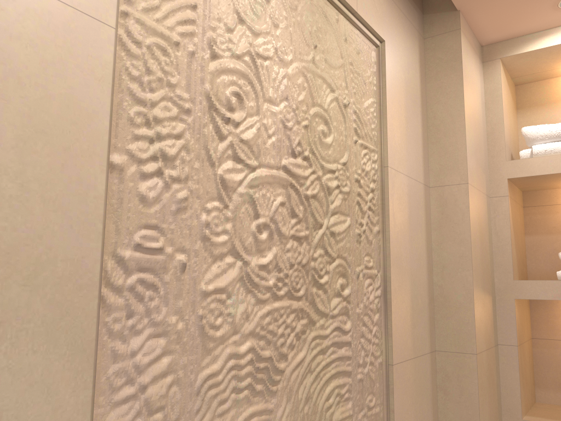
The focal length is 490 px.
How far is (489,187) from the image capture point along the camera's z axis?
2.18m

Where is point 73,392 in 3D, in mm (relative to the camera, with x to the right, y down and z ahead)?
(-278, 245, 652)

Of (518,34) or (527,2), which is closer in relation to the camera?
(527,2)

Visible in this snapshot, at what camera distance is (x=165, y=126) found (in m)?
0.86

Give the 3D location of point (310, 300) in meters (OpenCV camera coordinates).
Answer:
(0.08, 0.22, 1.21)

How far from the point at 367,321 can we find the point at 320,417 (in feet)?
1.17

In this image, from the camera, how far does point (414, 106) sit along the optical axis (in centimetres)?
189

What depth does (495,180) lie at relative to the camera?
2174 mm

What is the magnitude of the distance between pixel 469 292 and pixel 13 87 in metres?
1.66

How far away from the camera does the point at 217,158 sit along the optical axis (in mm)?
967

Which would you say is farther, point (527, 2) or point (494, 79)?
point (494, 79)

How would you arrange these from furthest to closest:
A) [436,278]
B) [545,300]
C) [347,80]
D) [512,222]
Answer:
[545,300], [512,222], [436,278], [347,80]

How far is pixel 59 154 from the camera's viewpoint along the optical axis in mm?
663

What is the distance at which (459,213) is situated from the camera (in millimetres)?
1882

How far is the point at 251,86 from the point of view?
1.08 m

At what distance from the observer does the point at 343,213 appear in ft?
4.57

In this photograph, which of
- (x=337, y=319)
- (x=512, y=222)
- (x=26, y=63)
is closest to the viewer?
(x=26, y=63)

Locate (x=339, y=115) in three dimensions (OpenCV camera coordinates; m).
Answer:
(0.17, -0.28, 1.42)

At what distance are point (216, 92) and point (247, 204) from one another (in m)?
0.24

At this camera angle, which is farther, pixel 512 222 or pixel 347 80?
pixel 512 222

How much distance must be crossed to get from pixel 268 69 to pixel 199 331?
62cm

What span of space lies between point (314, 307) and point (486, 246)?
1.13 meters

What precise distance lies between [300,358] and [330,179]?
49 centimetres
